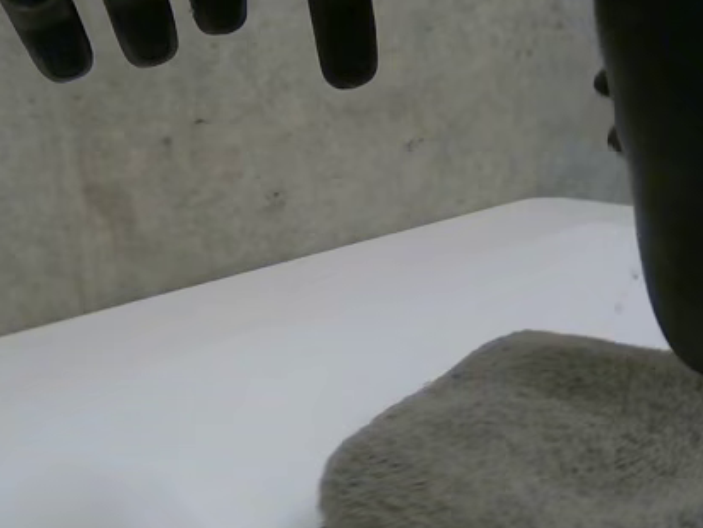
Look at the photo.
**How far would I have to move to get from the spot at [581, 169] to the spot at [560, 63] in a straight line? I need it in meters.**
0.173 meters

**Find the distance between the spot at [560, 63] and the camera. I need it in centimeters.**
98.1 centimeters

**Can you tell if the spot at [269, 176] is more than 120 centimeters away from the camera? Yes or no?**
no

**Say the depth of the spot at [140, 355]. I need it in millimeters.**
541 millimeters

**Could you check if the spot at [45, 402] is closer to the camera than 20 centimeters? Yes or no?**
no

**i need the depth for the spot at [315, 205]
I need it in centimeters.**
77.4 centimeters

